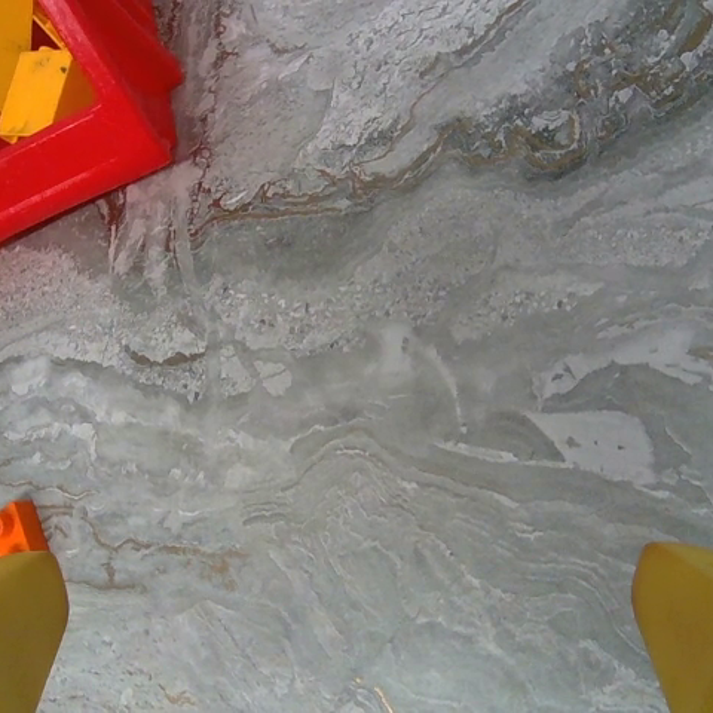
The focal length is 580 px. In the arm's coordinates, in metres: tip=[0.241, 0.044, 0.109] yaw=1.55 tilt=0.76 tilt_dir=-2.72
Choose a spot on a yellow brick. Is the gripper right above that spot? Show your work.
Yellow brick: pixel (8, 61)
Going straight down, the gripper lands at: (466, 535)
Error right in the picture ≈ -0.181 m
Error up in the picture ≈ 0.203 m
Picture right, in the arm's axes = (cos(yaw), sin(yaw)) = (cos(1.55), sin(1.55)) = (0.021, 1.000)
Picture up, in the arm's axes = (-sin(yaw), cos(yaw)) = (-1.000, 0.021)
Move = error right × picture right + error up × picture up = -0.181 × (0.021, 1.000) + 0.203 × (-1.000, 0.021) = (-0.207, -0.177) m
New position = tip + move = (0.241, 0.044) + (-0.207, -0.177) = (0.034, -0.133) m
Length of the move = √((-0.207)² + (-0.177)²) = 0.272 m
Lined up (within 0.02 m)? 0.272 ≥ 0.02, so no
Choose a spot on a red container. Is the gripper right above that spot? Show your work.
Red container: pixel (31, 170)
Going straight down, the gripper lands at: (466, 535)
Error right in the picture ≈ -0.147 m
Error up in the picture ≈ 0.136 m
Picture right, in the arm's axes = (cos(yaw), sin(yaw)) = (cos(1.55), sin(1.55)) = (0.021, 1.000)
Picture up, in the arm's axes = (-sin(yaw), cos(yaw)) = (-1.000, 0.021)
Move = error right × picture right + error up × picture up = -0.147 × (0.021, 1.000) + 0.136 × (-1.000, 0.021) = (-0.139, -0.144) m
New position = tip + move = (0.241, 0.044) + (-0.139, -0.144) = (0.102, -0.100) m
Length of the move = √((-0.139)² + (-0.144)²) = 0.200 m
Lined up (within 0.02 m)? 0.200 ≥ 0.02, so no
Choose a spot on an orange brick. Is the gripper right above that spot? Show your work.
Orange brick: pixel (5, 529)
Going straight down, the gripper lands at: (466, 535)
Error right in the picture ≈ -0.182 m
Error up in the picture ≈ 0.002 m
Picture right, in the arm's axes = (cos(yaw), sin(yaw)) = (cos(1.55), sin(1.55)) = (0.021, 1.000)
Picture up, in the arm's axes = (-sin(yaw), cos(yaw)) = (-1.000, 0.021)
Move = error right × picture right + error up × picture up = -0.182 × (0.021, 1.000) + 0.002 × (-1.000, 0.021) = (-0.006, -0.182) m
New position = tip + move = (0.241, 0.044) + (-0.006, -0.182) = (0.235, -0.138) m
Length of the move = √((-0.006)² + (-0.182)²) = 0.182 m
Lined up (within 0.02 m)? 0.182 ≥ 0.02, so no
